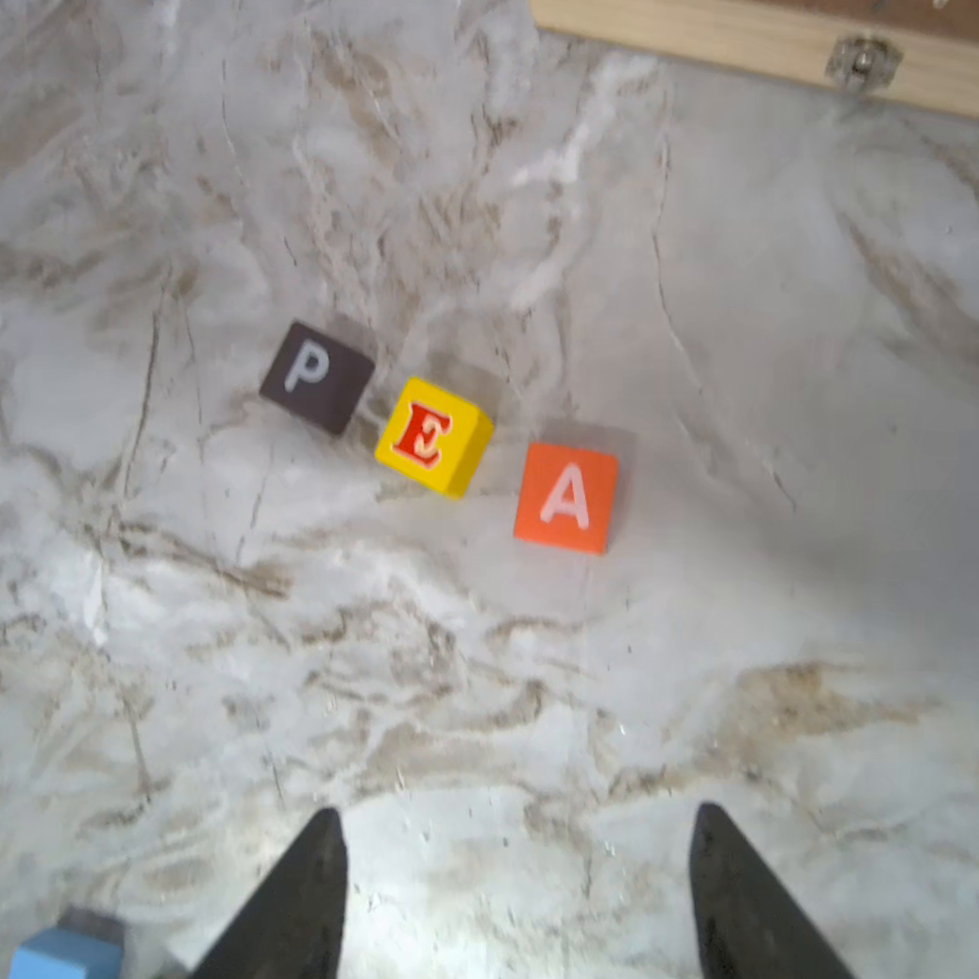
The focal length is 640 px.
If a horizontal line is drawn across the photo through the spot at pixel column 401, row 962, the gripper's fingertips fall above it.
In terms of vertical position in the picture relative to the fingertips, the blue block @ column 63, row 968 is further down.
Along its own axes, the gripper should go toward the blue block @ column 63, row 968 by 15.1 centimeters left and 14.0 centimeters down.
